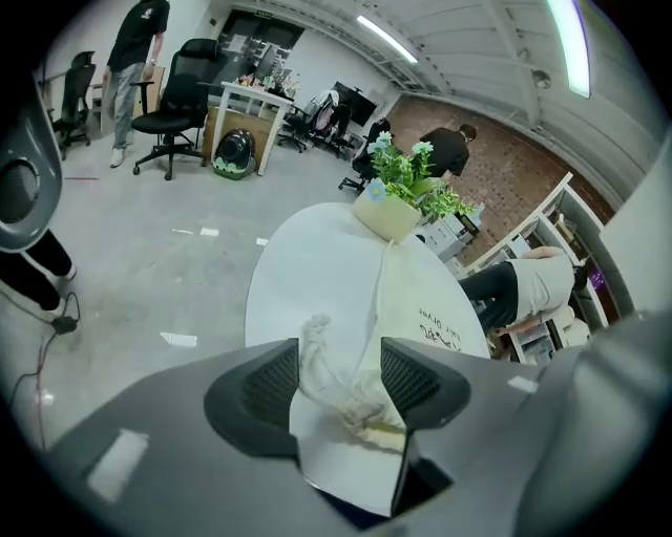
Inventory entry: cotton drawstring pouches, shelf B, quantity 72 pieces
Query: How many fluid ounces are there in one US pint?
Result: There are 16 US fluid ounces in one US pint.
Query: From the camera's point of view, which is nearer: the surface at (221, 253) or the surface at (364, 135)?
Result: the surface at (221, 253)
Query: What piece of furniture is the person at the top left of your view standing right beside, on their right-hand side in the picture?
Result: Chair
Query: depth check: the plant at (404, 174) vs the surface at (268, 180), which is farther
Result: the surface at (268, 180)
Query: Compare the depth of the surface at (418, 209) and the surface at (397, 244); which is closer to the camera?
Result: the surface at (418, 209)
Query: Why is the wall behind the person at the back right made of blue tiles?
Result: It isn't; it's brown brick.
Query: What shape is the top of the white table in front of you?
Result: The tabletop is rounded.
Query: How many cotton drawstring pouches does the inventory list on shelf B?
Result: The inventory lists 72 pieces on shelf B.
